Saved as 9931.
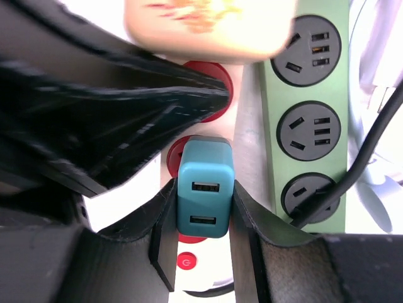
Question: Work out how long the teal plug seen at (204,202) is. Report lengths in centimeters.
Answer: 5.5 cm

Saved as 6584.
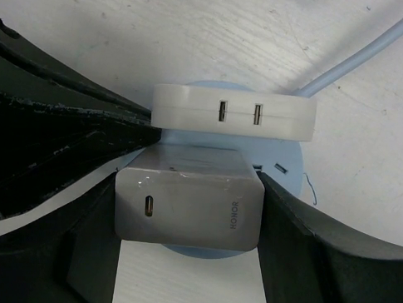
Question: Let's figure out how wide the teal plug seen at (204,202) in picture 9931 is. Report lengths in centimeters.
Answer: 2.7 cm

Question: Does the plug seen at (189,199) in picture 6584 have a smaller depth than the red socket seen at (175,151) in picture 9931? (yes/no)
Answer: yes

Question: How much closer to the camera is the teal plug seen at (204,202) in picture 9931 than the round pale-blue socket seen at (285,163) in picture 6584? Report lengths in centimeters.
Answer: 6.0 cm

